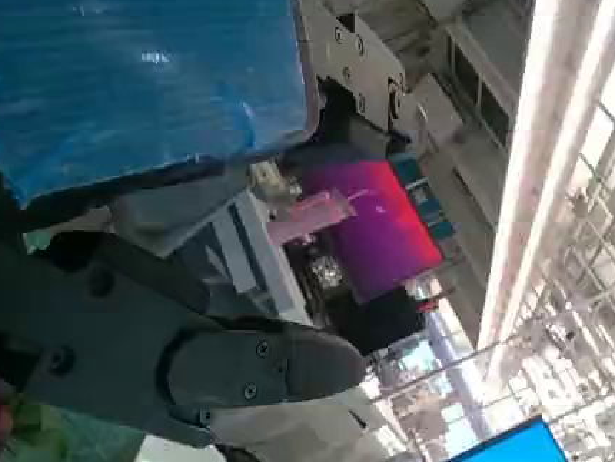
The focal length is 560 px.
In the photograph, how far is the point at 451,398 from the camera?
4.74 m

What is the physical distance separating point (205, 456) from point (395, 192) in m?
1.90

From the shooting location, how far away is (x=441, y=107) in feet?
15.67

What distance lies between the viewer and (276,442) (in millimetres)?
3463

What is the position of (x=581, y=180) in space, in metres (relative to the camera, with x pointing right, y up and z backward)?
(2.106, 0.385, -4.273)

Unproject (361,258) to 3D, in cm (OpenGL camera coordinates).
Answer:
(20.7, -10.6, -215.0)

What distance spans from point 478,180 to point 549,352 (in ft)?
5.79

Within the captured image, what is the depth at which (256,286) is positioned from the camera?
1.67 metres

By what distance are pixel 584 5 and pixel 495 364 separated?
3.24 meters

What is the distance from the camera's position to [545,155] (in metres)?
3.98

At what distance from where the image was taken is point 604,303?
186.26 inches

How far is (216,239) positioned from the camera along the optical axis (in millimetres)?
1744

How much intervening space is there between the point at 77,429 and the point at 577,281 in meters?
5.23

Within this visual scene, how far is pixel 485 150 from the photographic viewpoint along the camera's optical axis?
16.522 feet

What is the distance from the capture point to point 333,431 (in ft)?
11.92

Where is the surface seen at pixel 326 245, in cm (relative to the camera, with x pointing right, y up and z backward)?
(8.0, -6.0, -227.8)
